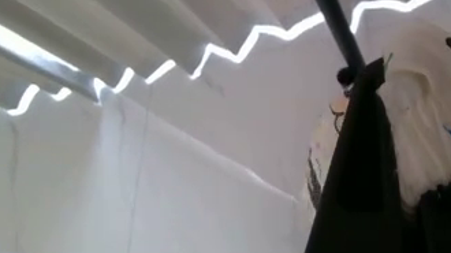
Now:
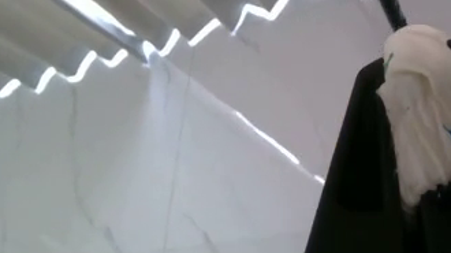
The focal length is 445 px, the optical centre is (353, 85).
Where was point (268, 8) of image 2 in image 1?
[234, 50]
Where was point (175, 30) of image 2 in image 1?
[128, 69]
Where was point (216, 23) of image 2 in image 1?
[173, 64]
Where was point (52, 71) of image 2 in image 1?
out of view
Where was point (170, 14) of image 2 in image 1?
[120, 53]
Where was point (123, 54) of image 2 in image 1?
[68, 91]
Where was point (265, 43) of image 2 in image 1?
[231, 85]
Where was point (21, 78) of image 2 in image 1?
out of view
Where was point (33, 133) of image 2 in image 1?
out of view
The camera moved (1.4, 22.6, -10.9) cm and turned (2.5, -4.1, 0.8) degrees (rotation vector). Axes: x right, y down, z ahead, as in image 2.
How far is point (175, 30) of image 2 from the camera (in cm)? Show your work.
In image 1: (128, 69)
Lens distortion: small
Without the rotation = (128, 69) rotated by (-2.5, 4.1, -0.8) degrees = (167, 91)
Shift in y = 91 - 30 = 61 px
Pixels from centre = 91 - 85 = 6 px
Depth = (focal length * move down - pixels from centre * move ahead) / shift = (445 * 22.6 - 6 * (-10.9)) / 61 = (10057 - (-65.4)) / 61 = 10122.4 / 61 = 165.9 cm
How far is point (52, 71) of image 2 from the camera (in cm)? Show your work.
In image 1: out of view, so can't triangulate
Estimated depth ~ 185.1 cm
